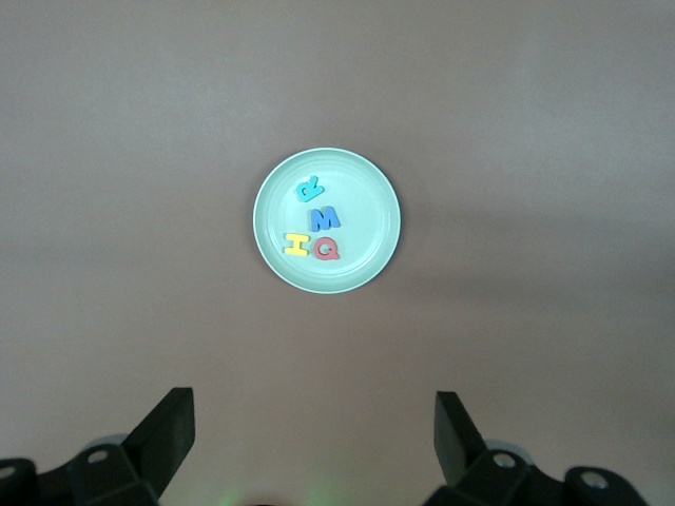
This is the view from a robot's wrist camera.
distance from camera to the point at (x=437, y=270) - 598 millimeters
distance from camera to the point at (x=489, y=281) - 602 millimeters
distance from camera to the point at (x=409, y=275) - 599 millimeters
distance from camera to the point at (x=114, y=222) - 582 millimeters
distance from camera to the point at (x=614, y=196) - 574 millimeters
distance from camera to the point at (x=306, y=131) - 553 millimeters
